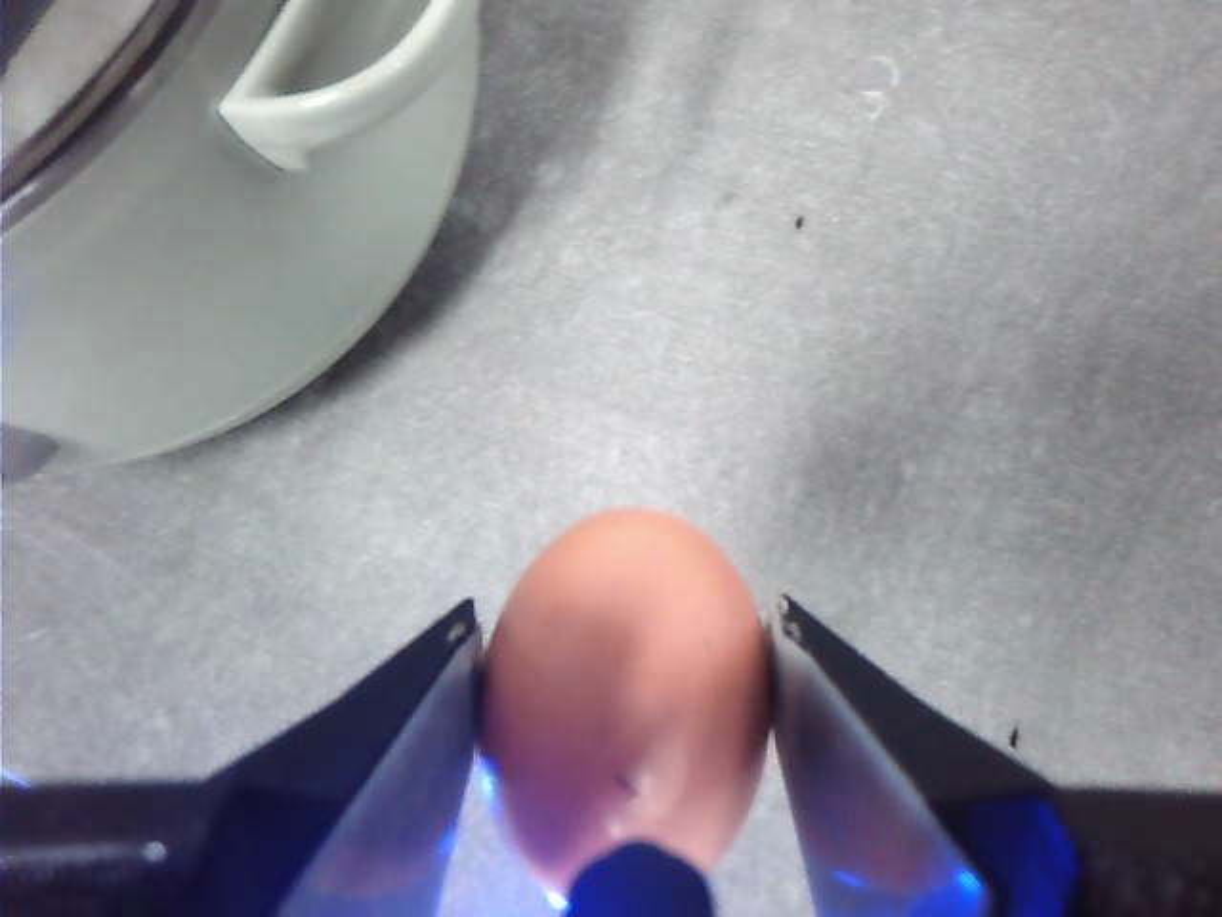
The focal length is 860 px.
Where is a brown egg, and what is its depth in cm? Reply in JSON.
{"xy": [625, 688], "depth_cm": 11.4}
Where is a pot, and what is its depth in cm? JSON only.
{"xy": [214, 224], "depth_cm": 18.5}
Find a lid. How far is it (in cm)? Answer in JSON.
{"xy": [73, 52], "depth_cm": 15.2}
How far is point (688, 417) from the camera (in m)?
0.272
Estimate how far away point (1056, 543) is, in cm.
25.3
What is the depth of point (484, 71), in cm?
29.7
